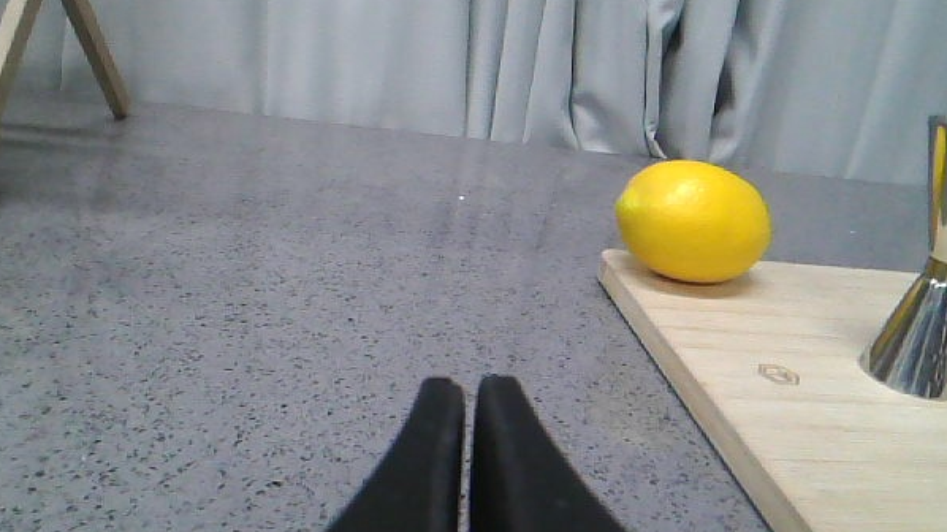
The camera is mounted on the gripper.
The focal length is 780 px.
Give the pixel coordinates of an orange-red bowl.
Can't see any orange-red bowl.

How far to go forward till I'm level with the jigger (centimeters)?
~20.4 cm.

